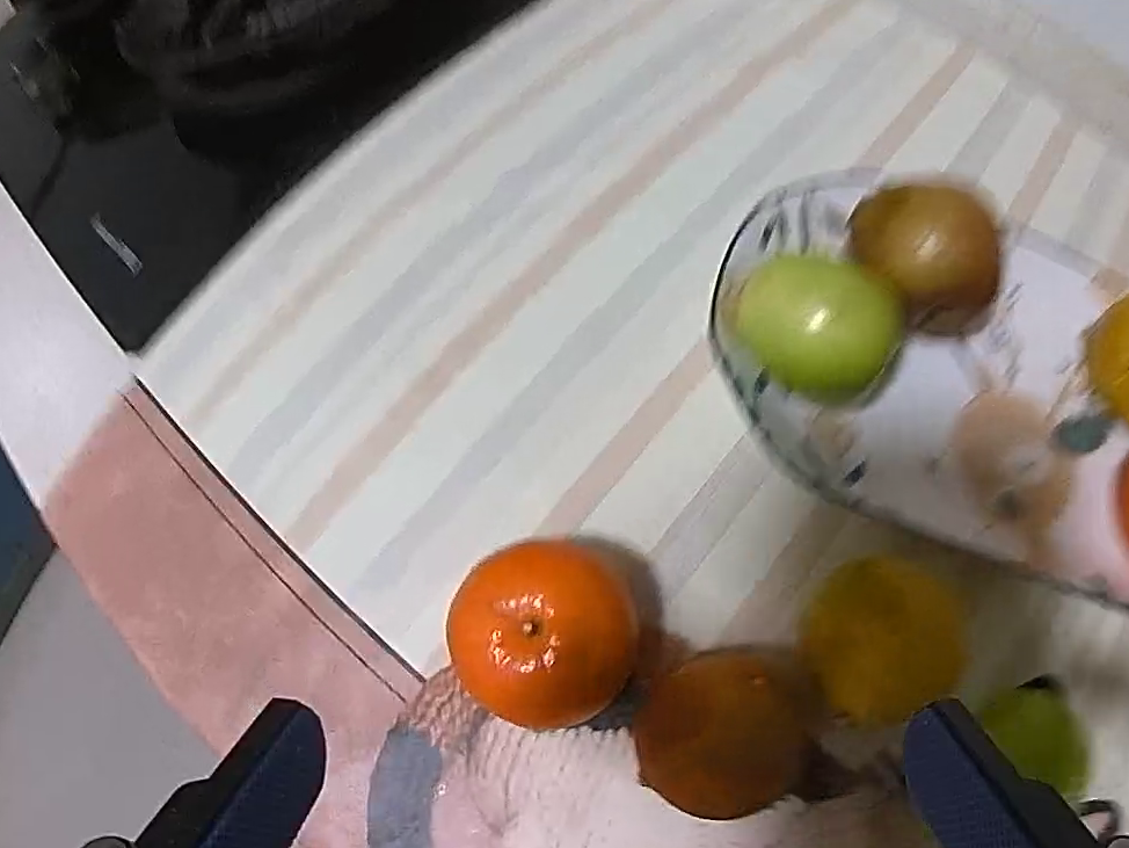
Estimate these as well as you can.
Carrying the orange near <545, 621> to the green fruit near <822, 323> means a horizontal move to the right in the frame.
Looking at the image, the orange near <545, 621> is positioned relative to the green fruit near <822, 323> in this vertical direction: down.
